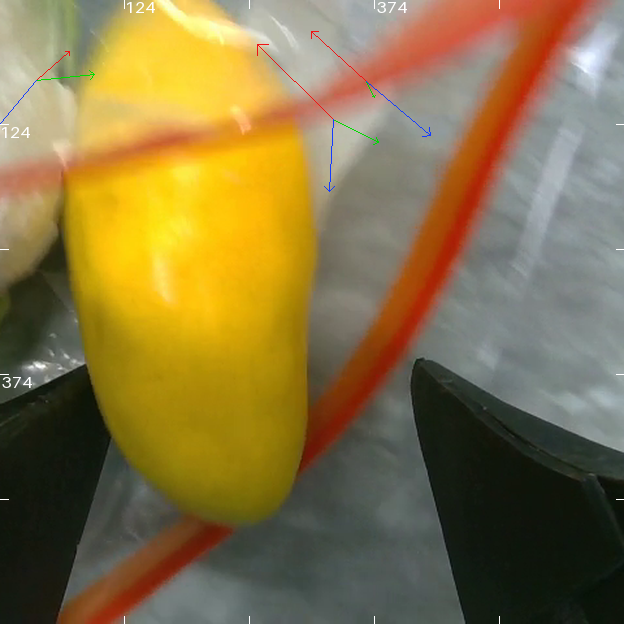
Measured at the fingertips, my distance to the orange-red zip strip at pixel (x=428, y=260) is 0.063 m.
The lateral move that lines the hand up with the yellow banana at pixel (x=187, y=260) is 0.012 m to the left.
